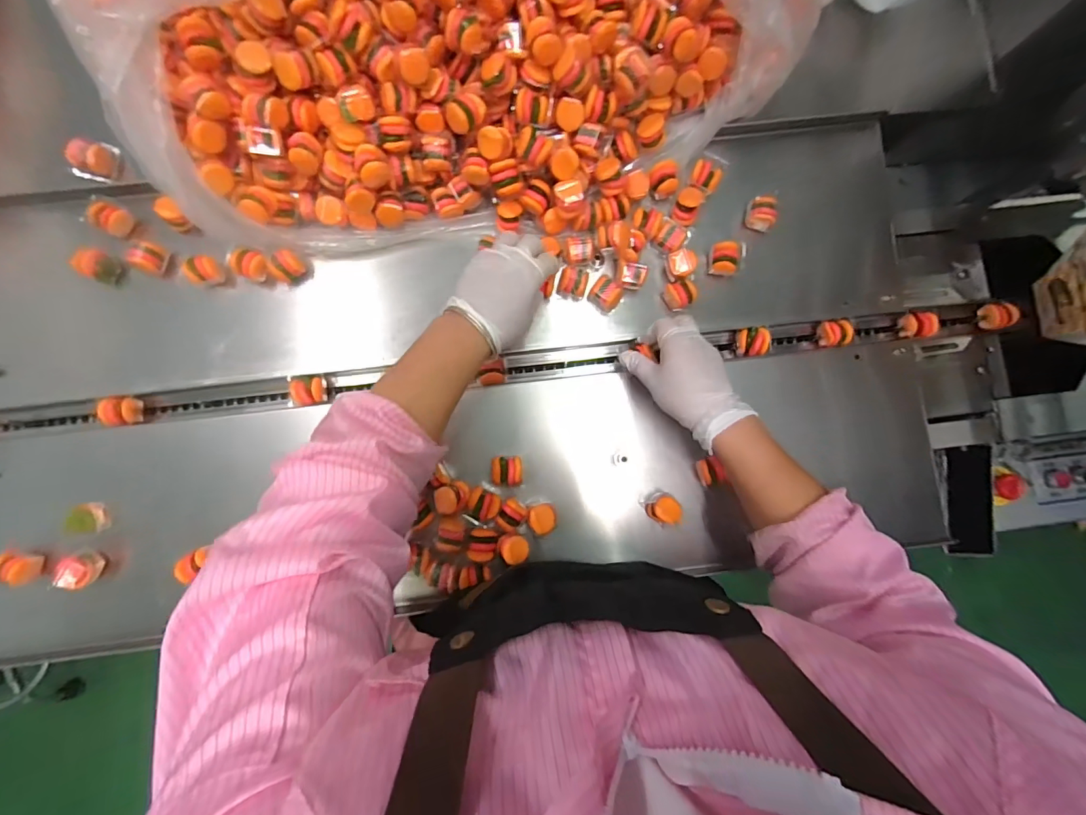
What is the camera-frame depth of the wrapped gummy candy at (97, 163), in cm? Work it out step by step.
Opposite edges: (63, 153), (124, 167)
Real size across the line of sight ≈ 6.6 cm
Size in the image = √((124 - 63)² + (167 - 153)²) = 63 px
Focal length ≈ 470 px
Distance = focal length × real size / size in the image = 470 × 6.6 / 63 = 49.2 cm
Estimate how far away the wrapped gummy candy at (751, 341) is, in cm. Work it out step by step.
Opposite edges: (734, 340), (772, 340)
Real size across the line of sight ≈ 4.4 cm
Size in the image = 772 - 734 = 38 px
Distance = focal length × real size / size in the image = 470 × 4.4 / 38 = 54.4 cm
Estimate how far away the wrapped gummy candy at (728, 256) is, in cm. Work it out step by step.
Opposite edges: (708, 258), (743, 258)
Real size across the line of sight ≈ 3.9 cm
Size in the image = 743 - 708 = 35 px
Distance = focal length × real size / size in the image = 470 × 3.9 / 35 = 52.4 cm
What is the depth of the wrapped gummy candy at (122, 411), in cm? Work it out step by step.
Opposite edges: (94, 412), (144, 409)
Real size across the line of sight ≈ 5.5 cm
Size in the image = √((144 - 94)² + (412 - 409)²) = 50 px
Distance = focal length × real size / size in the image = 470 × 5.5 / 50 = 51.7 cm
